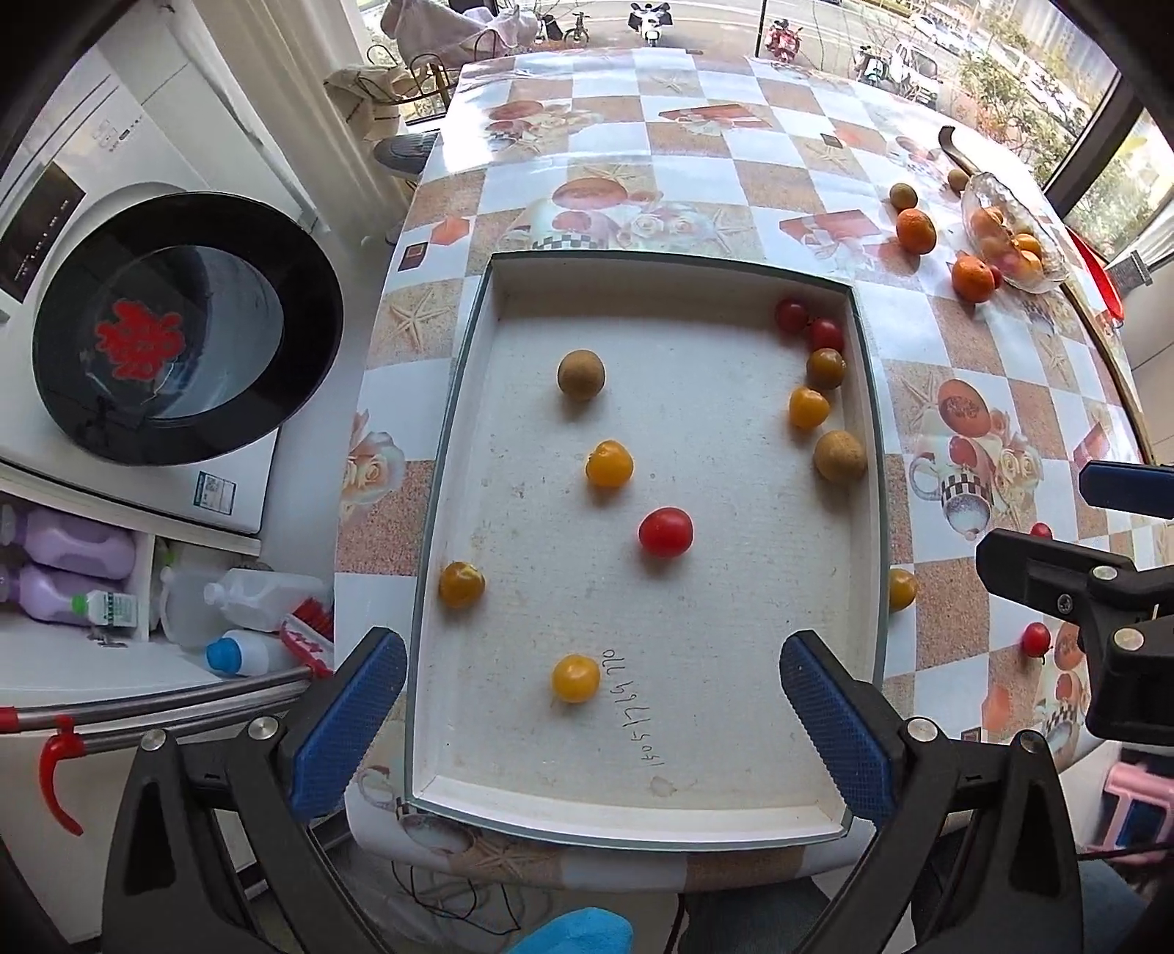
Starting from the yellow tomato seen at 574,678, which way in the image do you go to reach the shallow white tray seen at 470,366: up or down? Format: JSON
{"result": "up"}
Is the yellow tomato seen at 574,678 less than 50 millimeters wide from edge to edge? Format: JSON
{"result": true}
